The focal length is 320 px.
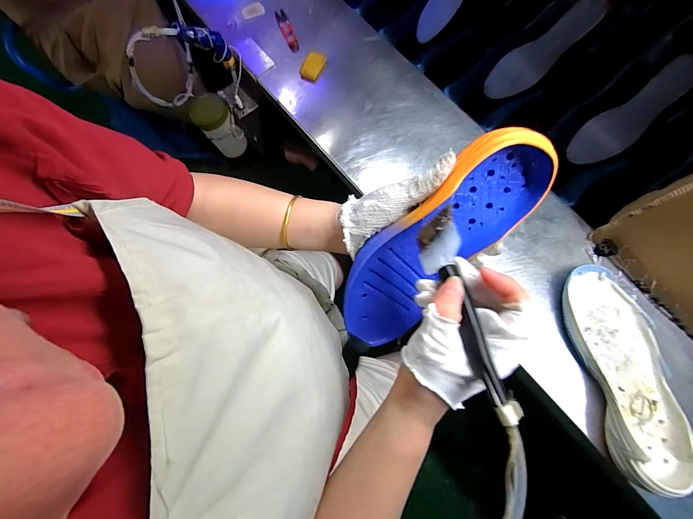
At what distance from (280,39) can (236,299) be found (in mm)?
619

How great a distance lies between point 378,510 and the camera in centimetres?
25.1

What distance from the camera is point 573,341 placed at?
46.7cm

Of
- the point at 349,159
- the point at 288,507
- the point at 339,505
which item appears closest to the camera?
the point at 288,507

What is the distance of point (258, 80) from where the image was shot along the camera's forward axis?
23.80 inches

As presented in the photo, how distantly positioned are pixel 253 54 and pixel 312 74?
132 mm

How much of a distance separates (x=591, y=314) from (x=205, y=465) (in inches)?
20.66

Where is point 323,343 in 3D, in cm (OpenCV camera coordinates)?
(-2.0, 7.3, 28.1)

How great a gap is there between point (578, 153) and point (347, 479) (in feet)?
2.158

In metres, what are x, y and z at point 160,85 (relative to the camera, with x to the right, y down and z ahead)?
(-0.431, -0.404, 0.726)

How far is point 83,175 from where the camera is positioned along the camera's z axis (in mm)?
195

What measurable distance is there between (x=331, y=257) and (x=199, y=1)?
621 mm

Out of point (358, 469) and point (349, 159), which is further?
point (349, 159)

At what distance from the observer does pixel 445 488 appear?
1094mm

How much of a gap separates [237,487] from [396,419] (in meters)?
0.123

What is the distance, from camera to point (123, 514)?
0.459 feet

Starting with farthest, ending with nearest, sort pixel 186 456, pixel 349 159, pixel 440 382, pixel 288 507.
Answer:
pixel 349 159, pixel 440 382, pixel 288 507, pixel 186 456

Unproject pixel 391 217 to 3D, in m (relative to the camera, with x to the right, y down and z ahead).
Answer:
(0.042, -0.040, 0.305)

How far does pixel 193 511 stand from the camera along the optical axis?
147 millimetres

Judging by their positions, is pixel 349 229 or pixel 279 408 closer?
pixel 279 408

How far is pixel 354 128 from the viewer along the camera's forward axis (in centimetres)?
57.5

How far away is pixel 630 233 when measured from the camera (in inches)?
17.89

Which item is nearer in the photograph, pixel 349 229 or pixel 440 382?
pixel 440 382
